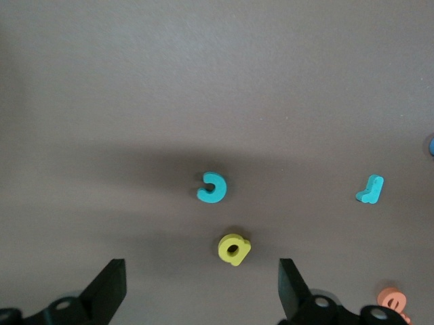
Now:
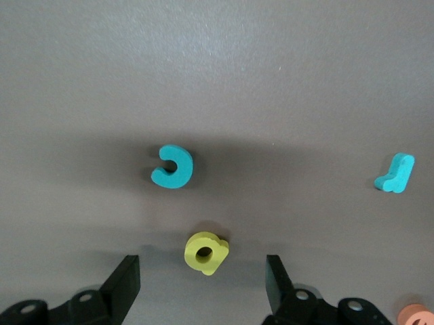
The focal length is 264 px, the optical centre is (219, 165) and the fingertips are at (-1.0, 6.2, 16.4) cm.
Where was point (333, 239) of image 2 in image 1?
[327, 238]
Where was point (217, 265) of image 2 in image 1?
[242, 258]
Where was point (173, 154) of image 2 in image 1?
[212, 179]
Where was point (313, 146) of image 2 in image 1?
[311, 169]
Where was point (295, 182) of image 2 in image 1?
[298, 195]
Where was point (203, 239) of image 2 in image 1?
[232, 239]
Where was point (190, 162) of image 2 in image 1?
[225, 184]
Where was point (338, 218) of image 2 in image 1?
[329, 222]
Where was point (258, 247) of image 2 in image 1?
[271, 244]
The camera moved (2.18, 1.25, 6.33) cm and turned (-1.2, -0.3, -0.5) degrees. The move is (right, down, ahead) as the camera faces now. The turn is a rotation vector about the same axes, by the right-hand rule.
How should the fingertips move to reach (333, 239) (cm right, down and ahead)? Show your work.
Same point in image 1: (327, 238)
Lens distortion: small
With the camera's turn undone = (327, 238) rotated by (1.2, 0.3, 0.5) degrees = (327, 233)
Shift in x = 327 − 333 = -6 px, too small to triangulate
Estimated depth ≈ 17.9 cm
Right of the camera ≈ 7.9 cm
Down from the camera ≈ 5.1 cm
Offset = (right, down, depth) − fingertips = (7.9, 5.1, 17.9) − (-1.0, 6.2, 16.4) = (8.9, -1.1, 1.5) cm
Between the fingers? no
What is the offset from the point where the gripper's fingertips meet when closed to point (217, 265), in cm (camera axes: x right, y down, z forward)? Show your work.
Same point in image 1: (242, 258)
Lens distortion: small
With the camera's turn undone = (242, 258) rotated by (1.2, 0.3, 0.5) degrees = (242, 252)
Shift in x = 242 − 217 = 25 px
Pixels from centre = 242 − 219 = 23 px
Depth = (focal length × move right − pixels from centre × move ahead) ÷ shift = (264 × 2.18 − 23 × 6.33) ÷ 25 = (575.52 − 145.59) ÷ 25 = 429.93 ÷ 25 = 17.2 cm
Right of the camera = (x − centre x) × depth ÷ focal length = (217 − 219) × 17.2 ÷ 264 = -0.1 cm
Down from the camera = (y − centre y) × depth ÷ focal length = (265 − 165) × 17.2 ÷ 264 = 6.5 cm
Offset = (right, down, depth) − fingertips = (-0.1, 6.5, 17.2) − (-1.0, 6.2, 16.4) = (0.9, 0.3, 0.8) cm
Between the fingers? maybe
